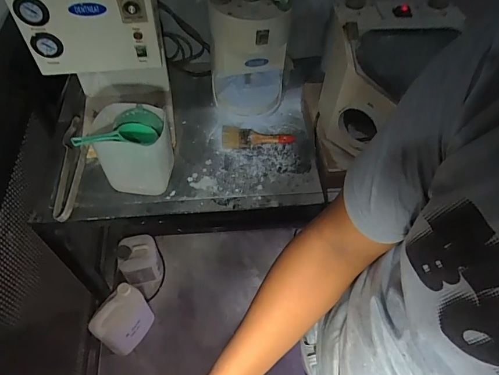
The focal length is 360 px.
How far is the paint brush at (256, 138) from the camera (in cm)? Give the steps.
Opposite edges: (221, 137), (295, 137)
Real size across the view ≈ 20.7 cm
Size in pixels = 295 − 221 = 74 px
Distance from the camera = focal length × real size / size in pixels = 360 × 20.7 / 74 = 100.7 cm
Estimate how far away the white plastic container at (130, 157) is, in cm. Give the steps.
Opposite edges: (132, 103), (132, 194)
Real size across the view ≈ 21.4 cm
Size in pixels = 194 − 103 = 91 px
Distance from the camera = focal length × real size / size in pixels = 360 × 21.4 / 91 = 84.7 cm
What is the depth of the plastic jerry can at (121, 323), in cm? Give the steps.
Opposite edges: (143, 295), (102, 342)
Real size across the view ≈ 21.9 cm
Size in pixels = √((143 − 102)² + (342 − 295)²) = 62 px
Distance from the camera = focal length × real size / size in pixels = 360 × 21.9 / 62 = 127.2 cm
